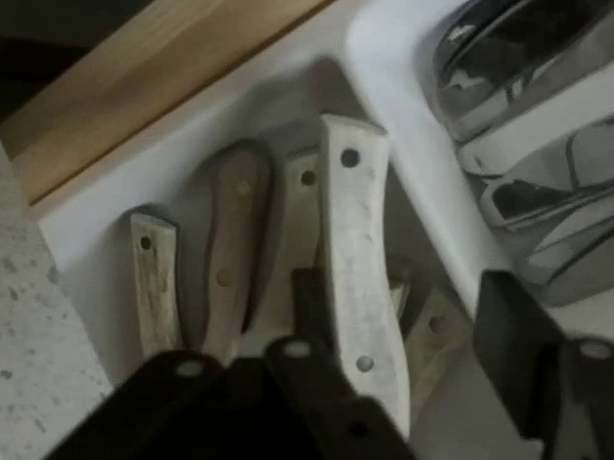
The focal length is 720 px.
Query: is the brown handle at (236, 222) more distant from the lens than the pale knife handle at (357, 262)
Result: Yep
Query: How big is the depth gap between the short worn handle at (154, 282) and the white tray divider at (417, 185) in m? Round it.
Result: 0.06 m
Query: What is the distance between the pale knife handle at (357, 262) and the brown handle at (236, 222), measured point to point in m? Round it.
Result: 0.06 m
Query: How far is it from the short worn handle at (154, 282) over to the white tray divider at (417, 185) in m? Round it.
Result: 0.12 m
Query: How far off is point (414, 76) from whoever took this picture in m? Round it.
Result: 0.23 m
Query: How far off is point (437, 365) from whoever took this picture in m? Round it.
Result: 0.25 m
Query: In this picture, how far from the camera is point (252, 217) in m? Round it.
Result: 0.26 m
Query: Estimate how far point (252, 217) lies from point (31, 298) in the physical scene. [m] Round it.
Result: 0.12 m
